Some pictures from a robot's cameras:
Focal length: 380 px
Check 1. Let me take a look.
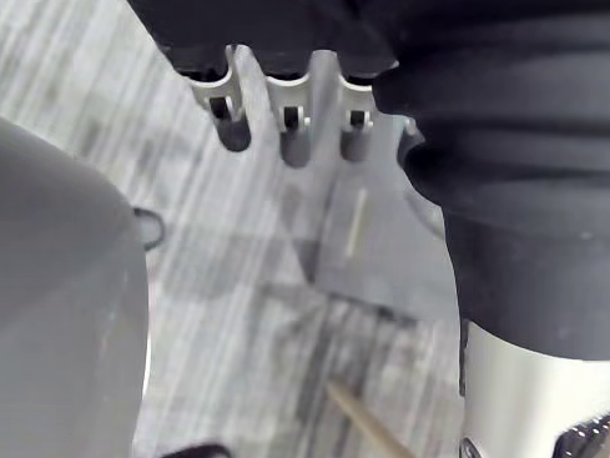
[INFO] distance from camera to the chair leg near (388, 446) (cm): 44.6
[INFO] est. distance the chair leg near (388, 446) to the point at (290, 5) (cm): 48.8
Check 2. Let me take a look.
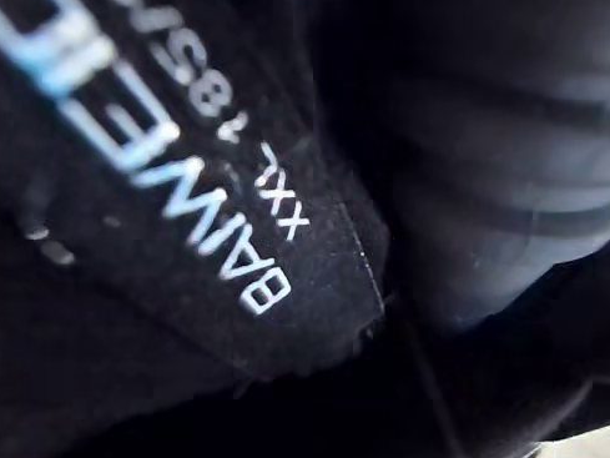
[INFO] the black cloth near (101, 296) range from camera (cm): 5.4
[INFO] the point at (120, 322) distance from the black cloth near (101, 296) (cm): 0.5
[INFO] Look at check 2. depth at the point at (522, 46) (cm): 5.9
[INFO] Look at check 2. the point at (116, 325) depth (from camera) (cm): 5.5
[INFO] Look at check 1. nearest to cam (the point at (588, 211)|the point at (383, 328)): point at (588, 211)
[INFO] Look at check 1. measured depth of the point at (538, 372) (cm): 6.3
